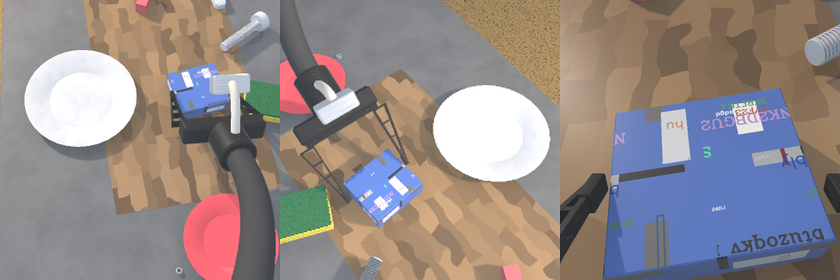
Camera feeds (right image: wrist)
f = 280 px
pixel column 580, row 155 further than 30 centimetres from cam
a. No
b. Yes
a
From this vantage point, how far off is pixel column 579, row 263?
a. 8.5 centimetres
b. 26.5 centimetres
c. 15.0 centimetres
c
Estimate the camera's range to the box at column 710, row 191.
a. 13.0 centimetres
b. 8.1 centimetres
a
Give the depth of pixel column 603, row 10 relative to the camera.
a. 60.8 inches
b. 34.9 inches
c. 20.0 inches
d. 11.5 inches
d
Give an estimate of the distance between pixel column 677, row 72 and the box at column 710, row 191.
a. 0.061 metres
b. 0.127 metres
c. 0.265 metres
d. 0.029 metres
b
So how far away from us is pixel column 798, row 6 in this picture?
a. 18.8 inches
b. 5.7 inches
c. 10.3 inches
c
